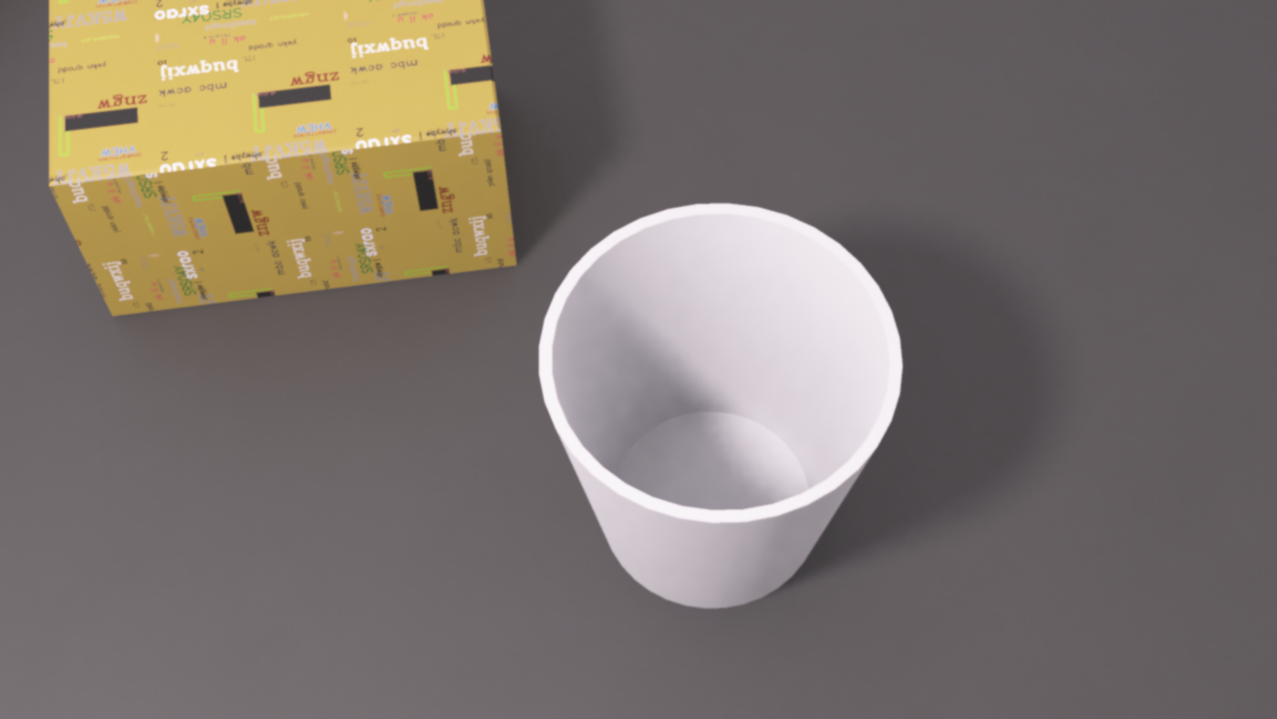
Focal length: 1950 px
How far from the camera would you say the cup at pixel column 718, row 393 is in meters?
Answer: 0.558 m
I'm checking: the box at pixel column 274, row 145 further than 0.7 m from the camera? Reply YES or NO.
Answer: NO
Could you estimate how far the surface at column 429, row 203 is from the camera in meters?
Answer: 0.557 m
